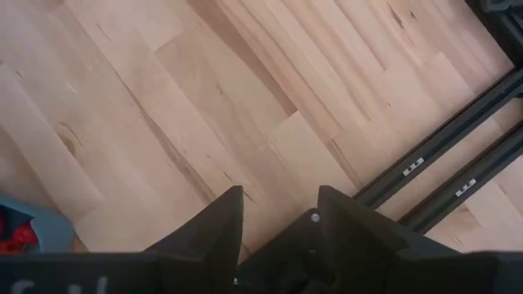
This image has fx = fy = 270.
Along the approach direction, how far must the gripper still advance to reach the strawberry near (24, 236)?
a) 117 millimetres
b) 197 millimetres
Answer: a
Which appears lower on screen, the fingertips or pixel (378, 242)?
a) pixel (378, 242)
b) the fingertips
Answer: a
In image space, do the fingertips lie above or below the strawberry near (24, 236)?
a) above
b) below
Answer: a
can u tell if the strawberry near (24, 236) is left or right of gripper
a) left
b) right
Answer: a
